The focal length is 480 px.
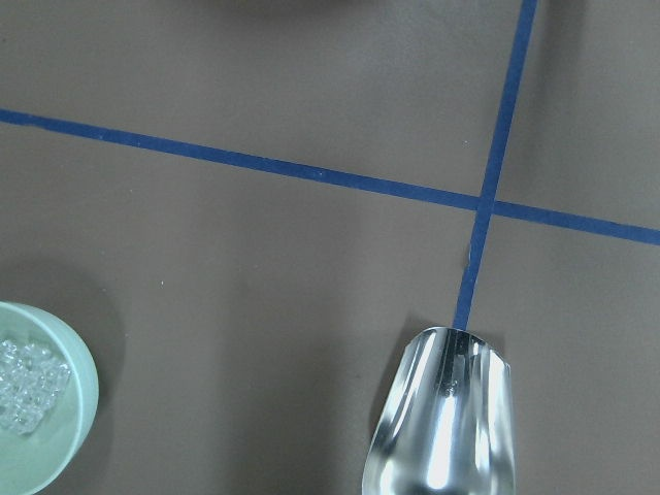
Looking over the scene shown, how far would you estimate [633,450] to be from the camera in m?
0.33

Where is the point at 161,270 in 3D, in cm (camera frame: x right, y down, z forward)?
(-12.8, 1.9, 35.9)

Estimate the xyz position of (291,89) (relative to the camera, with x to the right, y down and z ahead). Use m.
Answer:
(-0.029, -0.113, 0.345)

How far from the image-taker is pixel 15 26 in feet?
1.20

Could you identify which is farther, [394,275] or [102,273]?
[102,273]

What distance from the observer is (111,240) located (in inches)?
14.25

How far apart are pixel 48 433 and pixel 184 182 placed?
0.709ft

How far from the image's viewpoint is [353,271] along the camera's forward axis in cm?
34.4

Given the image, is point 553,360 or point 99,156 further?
point 99,156

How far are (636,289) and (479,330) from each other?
0.360ft

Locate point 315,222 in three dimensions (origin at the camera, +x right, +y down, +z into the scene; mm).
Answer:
(-12, -17, 346)

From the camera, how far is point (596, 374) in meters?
0.33

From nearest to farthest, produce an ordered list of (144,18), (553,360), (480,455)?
(480,455)
(553,360)
(144,18)

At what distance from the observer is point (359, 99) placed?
0.34 m

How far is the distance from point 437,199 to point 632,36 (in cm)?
16.9

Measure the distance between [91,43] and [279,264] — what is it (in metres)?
0.22

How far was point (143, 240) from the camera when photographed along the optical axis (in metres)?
0.36

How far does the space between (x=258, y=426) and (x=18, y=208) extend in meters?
0.25

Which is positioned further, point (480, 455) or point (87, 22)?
point (87, 22)

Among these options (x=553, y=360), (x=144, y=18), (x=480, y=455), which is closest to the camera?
(x=480, y=455)

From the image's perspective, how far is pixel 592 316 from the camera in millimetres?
329

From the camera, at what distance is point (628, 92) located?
32.2 cm

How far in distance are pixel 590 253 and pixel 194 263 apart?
282 mm
